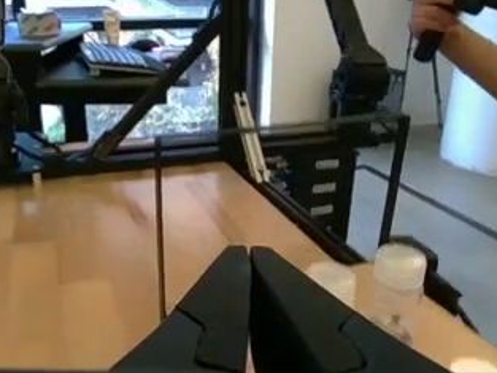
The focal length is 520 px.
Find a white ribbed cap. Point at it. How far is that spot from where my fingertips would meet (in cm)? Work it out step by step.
Where the fingertips would meet: at (249, 272), depth: about 11.0 cm
White ribbed cap: at (399, 264), depth: about 33.7 cm
Ahead = object depth - fingertip depth = 33.7 - 11.0 = 22.7 cm
Right of the fingertips: about 12.0 cm
Down from the fingertips: about 3.4 cm
Distance = sqrt(ahead^2 + right^2 + down^2) = sqrt(22.7^2 + 12.0^2 + 3.4^2) = 25.9 cm
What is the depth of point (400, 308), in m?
0.35
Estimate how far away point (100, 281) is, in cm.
51.2
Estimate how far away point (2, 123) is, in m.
0.74
